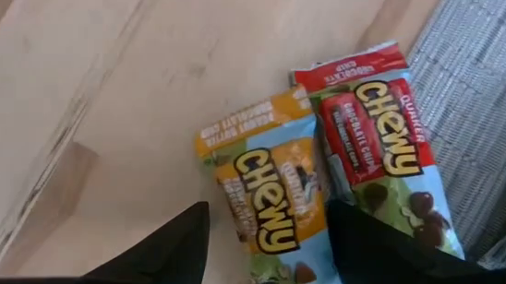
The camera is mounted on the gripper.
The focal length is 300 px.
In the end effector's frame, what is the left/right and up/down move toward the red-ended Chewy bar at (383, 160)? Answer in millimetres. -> right by 33, up by 24
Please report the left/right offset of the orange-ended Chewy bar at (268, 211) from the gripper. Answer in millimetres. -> left by 2
